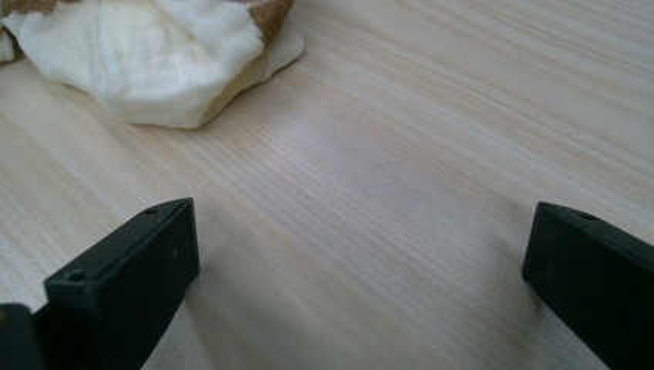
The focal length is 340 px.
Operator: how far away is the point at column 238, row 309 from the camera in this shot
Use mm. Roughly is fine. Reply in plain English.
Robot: It's about 93 millimetres away.
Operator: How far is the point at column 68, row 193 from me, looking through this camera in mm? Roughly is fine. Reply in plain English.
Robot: Estimated at 109 millimetres.
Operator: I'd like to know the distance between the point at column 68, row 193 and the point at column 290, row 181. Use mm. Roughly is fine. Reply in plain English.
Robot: About 73 millimetres.
